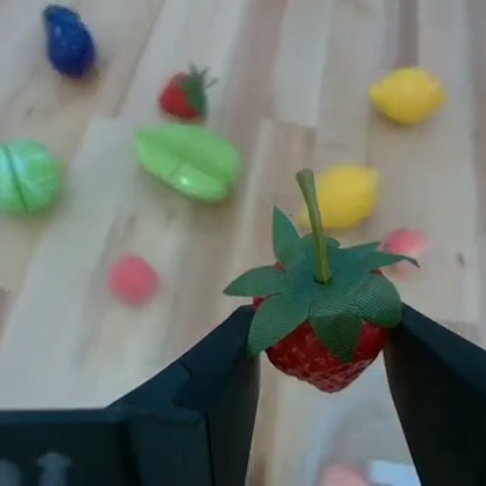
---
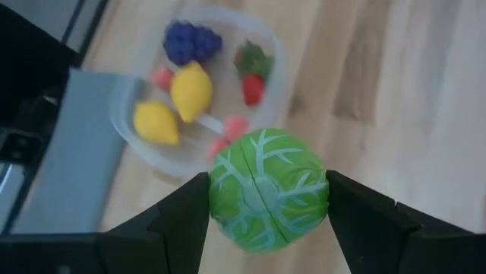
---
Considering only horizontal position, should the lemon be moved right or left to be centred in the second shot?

right

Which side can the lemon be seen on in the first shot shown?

right

